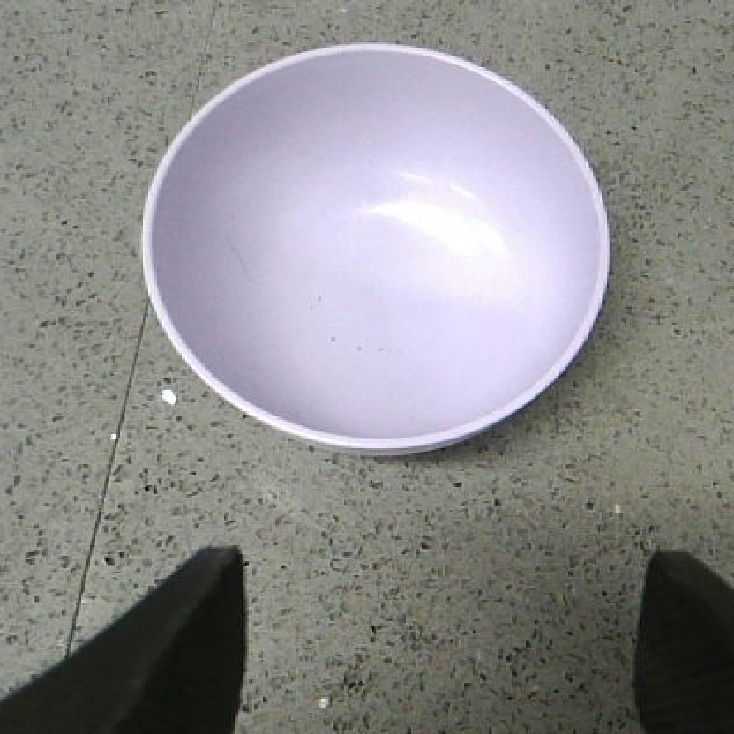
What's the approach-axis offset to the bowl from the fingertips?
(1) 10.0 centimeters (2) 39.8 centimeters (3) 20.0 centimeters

3

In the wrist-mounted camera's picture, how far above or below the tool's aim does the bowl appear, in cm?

up 1.3 centimeters

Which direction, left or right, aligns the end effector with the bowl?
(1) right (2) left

2

